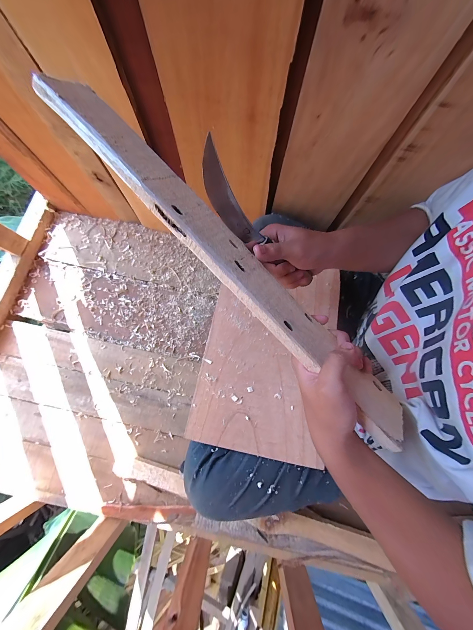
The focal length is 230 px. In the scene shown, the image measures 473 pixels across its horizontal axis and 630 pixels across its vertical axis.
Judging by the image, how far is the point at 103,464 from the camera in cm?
53.6

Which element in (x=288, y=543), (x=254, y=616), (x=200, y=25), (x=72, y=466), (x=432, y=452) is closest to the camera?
(x=432, y=452)

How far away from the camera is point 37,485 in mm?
524

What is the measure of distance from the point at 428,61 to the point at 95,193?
2.063 feet

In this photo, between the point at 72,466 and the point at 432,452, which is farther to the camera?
the point at 72,466

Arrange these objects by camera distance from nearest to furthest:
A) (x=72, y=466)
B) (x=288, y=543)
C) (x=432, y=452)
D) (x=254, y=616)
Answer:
(x=432, y=452) → (x=288, y=543) → (x=72, y=466) → (x=254, y=616)

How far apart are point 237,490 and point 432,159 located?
1.763 feet

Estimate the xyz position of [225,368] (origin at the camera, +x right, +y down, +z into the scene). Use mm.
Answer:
(-18, 85, 367)

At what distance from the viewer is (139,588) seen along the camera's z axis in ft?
4.169

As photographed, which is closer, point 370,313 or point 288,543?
point 370,313

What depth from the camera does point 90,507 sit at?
512 mm

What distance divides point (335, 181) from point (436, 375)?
12.83 inches

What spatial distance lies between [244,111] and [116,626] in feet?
4.036

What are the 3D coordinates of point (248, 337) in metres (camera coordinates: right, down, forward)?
(0.020, 0.036, 0.379)

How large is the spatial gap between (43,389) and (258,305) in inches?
25.22

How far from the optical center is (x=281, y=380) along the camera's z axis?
1.176 feet

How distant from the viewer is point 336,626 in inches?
41.21

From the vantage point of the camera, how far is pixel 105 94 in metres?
0.335

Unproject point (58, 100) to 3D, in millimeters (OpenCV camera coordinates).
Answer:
(-170, -204, 220)

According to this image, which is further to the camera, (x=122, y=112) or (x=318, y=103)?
(x=122, y=112)

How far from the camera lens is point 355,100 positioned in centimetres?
27.6

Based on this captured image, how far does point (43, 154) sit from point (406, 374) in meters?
0.756

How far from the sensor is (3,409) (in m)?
0.565
